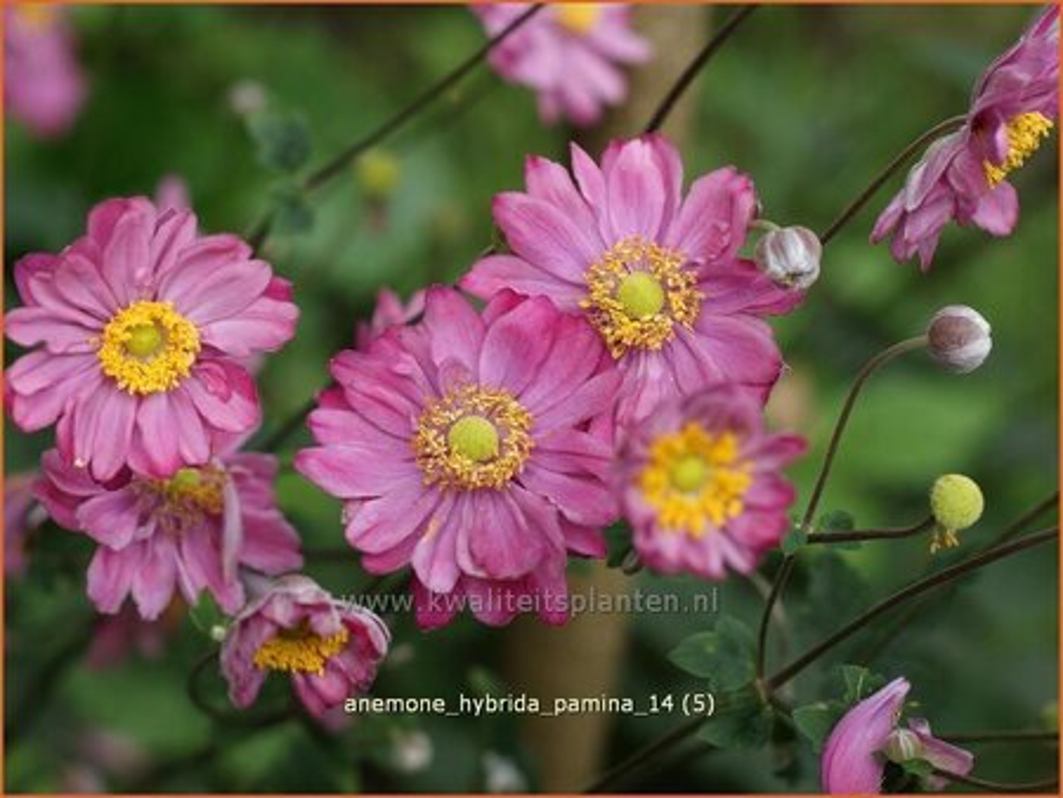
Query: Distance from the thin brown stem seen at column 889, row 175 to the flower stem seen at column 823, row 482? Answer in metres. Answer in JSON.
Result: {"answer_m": 0.060}
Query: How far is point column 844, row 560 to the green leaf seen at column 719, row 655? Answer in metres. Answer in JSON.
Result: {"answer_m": 0.047}
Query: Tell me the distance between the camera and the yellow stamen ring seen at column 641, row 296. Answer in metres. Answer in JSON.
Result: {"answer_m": 0.458}
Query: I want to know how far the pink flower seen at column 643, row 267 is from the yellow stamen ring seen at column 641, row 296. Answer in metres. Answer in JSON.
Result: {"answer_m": 0.011}
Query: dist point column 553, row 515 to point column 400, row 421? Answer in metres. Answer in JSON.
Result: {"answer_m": 0.037}
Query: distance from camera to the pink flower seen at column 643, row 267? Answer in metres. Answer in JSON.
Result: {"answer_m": 0.466}
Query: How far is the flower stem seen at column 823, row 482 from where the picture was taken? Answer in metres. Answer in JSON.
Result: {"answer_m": 0.449}
